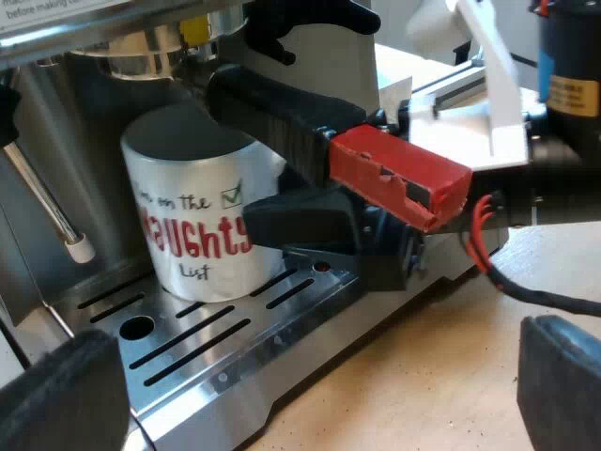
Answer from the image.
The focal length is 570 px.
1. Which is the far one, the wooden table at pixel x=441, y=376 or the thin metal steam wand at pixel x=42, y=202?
the wooden table
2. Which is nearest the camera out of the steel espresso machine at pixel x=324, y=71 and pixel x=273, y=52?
pixel x=273, y=52
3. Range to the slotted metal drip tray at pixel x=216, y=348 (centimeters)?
30.7cm
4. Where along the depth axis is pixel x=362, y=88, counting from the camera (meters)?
0.450m
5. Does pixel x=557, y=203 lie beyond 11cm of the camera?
yes
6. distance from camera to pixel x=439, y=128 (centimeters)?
26.6cm
